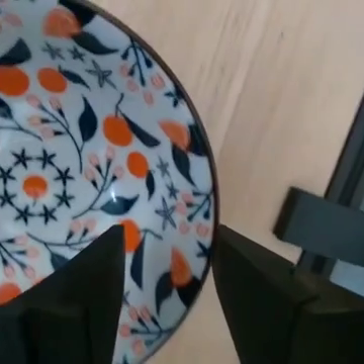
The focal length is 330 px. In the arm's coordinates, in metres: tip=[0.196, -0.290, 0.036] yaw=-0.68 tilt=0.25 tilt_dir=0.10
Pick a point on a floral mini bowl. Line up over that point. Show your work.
Floral mini bowl: pixel (6, 161)
Spot straight below the gripper: (170, 242)
Error right in the image ~ -0.055 m
Error up in the image ~ 0.026 m
Image right, in the arm's axes = (cos(yaw), sin(yaw)) = (cos(-0.68), sin(-0.68)) = (0.778, -0.629)
Image up, in the arm's axes = (-sin(yaw), cos(yaw)) = (0.629, 0.778)
Move = error right * image right + error up * image up = -0.055 * (0.778, -0.629) + 0.026 * (0.629, 0.778) = (-0.026, 0.055) m
Target = tip + move = (0.196, -0.290) + (-0.026, 0.055) = (0.170, -0.235) m
Length of the move = sqrt((-0.026)**2 + 0.055**2) = 0.061 m
Lined up to begin with (within 0.02 m)? 0.061 >= 0.02, so no
